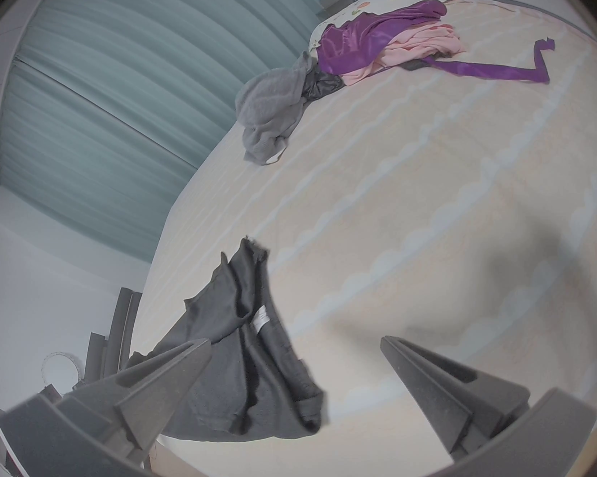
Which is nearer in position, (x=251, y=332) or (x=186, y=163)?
(x=251, y=332)

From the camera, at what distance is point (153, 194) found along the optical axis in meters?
1.48

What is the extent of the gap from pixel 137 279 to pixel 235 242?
99.35 inches

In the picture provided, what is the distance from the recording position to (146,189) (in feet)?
4.65

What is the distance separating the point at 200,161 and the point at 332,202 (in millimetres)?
1615

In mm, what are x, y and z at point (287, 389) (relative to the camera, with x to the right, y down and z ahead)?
(-8, 118, 120)

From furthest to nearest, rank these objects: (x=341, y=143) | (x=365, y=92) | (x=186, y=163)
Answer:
(x=186, y=163) > (x=365, y=92) > (x=341, y=143)

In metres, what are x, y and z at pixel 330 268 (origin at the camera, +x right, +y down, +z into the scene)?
(0.029, 0.026, 0.162)

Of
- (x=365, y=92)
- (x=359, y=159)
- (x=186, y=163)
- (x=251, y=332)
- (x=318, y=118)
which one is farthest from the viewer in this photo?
(x=186, y=163)

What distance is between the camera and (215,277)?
0.869 feet

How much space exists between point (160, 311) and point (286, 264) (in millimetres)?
517

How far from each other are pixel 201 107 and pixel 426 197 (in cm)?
157.8

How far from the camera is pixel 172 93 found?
961 mm

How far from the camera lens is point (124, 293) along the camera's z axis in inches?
64.83

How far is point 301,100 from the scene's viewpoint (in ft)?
1.18

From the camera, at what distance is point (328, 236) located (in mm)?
180

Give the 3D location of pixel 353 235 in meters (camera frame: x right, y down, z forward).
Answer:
(0.049, -0.003, 0.161)

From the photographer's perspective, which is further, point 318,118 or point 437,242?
point 318,118

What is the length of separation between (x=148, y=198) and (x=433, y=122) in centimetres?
210.9

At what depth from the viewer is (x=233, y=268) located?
24.3cm

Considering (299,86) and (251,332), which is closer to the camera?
(251,332)

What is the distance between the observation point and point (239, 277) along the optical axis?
0.747 feet

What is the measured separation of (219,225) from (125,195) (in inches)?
72.93
